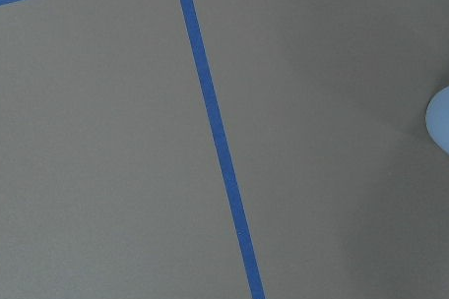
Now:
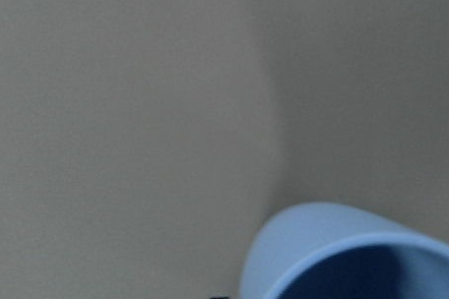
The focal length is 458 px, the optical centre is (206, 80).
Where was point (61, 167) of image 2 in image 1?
[303, 54]
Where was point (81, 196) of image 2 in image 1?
[313, 72]
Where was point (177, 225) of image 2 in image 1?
[370, 96]
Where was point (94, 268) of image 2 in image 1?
[317, 116]
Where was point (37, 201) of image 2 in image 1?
[286, 72]
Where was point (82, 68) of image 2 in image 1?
out of view
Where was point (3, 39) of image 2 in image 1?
out of view
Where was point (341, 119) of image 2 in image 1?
out of view
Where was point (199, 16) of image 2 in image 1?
out of view
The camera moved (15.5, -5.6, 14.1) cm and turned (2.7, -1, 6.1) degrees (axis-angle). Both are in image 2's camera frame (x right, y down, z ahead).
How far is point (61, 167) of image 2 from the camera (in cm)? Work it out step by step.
Same point in image 1: (303, 54)
Lens distortion: small
Corrected for the turn = (303, 54) rotated by (-2.7, 1, -6.1) degrees = (309, 65)
Shift in x = 309 - 61 = 248 px
Pixels from centre = 309 - 206 = 103 px
Depth = (focal length * move right - pixels from centre * move ahead) / shift = (458 * 15.5 - 103 * 14.1) / 248 = (7099 - 1452.3) / 248 = 5646.7 / 248 = 22.8 cm
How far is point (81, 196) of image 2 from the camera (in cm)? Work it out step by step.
Same point in image 1: (313, 72)
Lens distortion: small
Corrected for the turn = (313, 72) rotated by (-2.7, 1, -6.1) degrees = (321, 82)
Shift in x = 321 - 81 = 240 px
Pixels from centre = 321 - 206 = 115 px
Depth = (focal length * move right - pixels from centre * move ahead) / shift = (458 * 15.5 - 115 * 14.1) / 240 = (7099 - 1621.5) / 240 = 5477.5 / 240 = 22.8 cm
